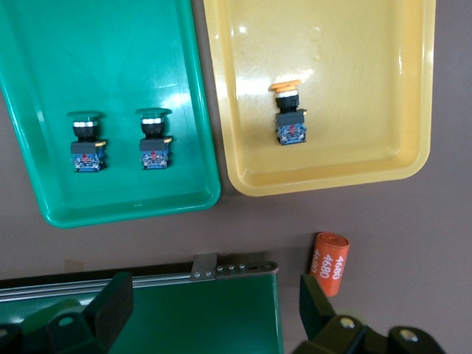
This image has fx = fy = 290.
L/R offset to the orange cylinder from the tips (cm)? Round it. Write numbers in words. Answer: fourteen centimetres right
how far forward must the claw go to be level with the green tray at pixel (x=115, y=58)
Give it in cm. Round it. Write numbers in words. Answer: twenty-three centimetres
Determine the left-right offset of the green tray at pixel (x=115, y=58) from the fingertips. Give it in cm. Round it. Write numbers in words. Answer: fifteen centimetres left
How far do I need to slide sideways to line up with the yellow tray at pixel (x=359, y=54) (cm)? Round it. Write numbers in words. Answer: seventeen centimetres right
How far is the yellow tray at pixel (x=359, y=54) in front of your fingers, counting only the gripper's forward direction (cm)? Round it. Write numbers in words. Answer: twenty-three centimetres
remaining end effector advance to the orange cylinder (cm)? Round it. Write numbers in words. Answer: twenty-two centimetres
